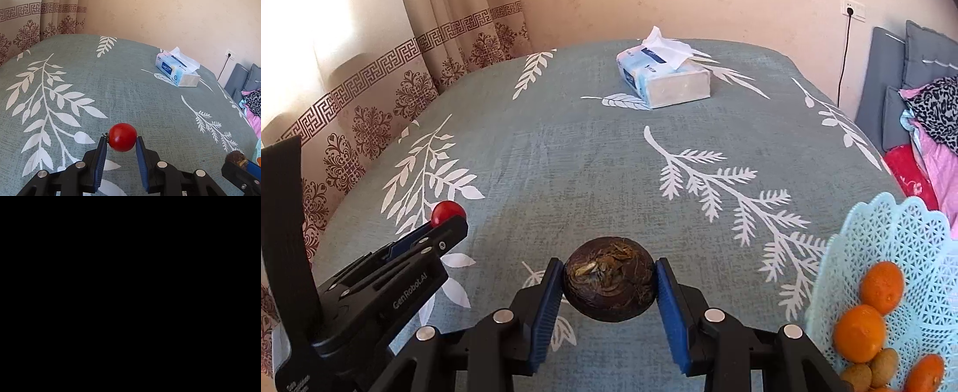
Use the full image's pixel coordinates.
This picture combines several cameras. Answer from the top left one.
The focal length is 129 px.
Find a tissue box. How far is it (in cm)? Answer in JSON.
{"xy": [177, 70], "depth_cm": 30.4}
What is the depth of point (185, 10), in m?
0.764
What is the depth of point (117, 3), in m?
0.774
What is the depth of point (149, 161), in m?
0.084
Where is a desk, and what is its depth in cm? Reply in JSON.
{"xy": [101, 86], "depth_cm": 24.8}
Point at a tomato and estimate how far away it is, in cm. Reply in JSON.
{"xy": [122, 137], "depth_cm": 11.3}
